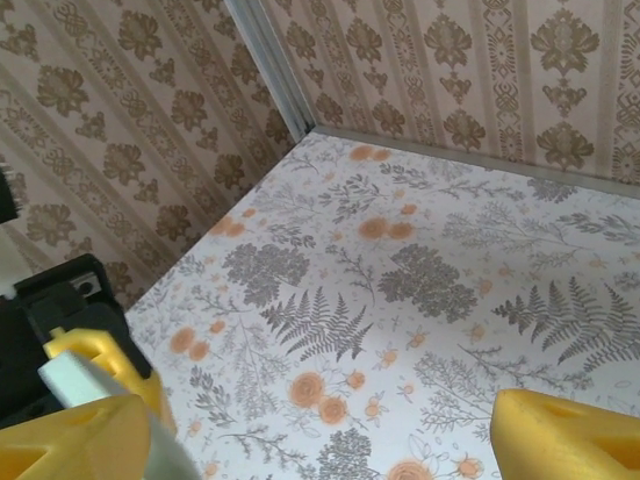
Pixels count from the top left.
Estimate how far the spot at 259,284 lies from the spot at 52,144 in the physical scene.
Answer: 35.9 cm
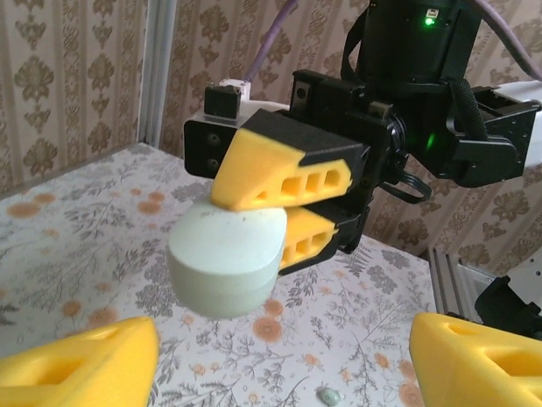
Estimate how far the spot at 501,88 lies from the spot at 143,233 in the physical scene.
Answer: 49.9 cm
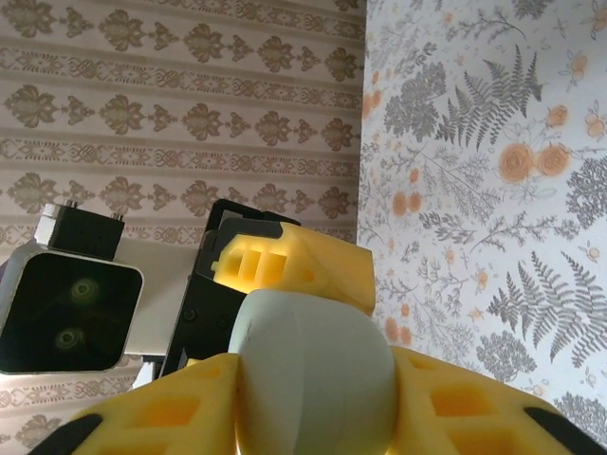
Estimate how far the spot at 362,179 lies from the spot at 579,46 in the physical scene.
Answer: 41.3 cm
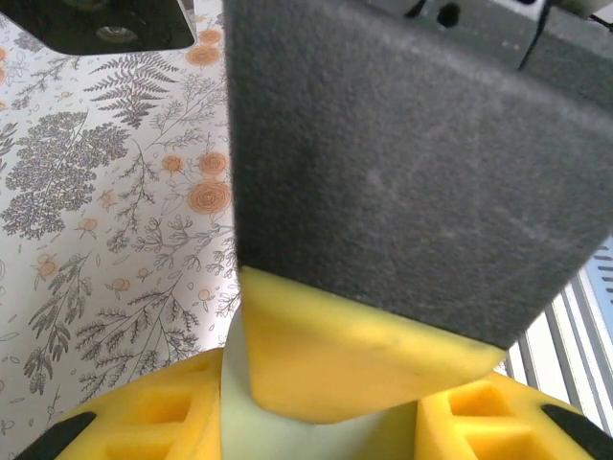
Estimate how far the spot at 194,398 lies from the spot at 444,356 in the physical scene.
Answer: 4.6 cm
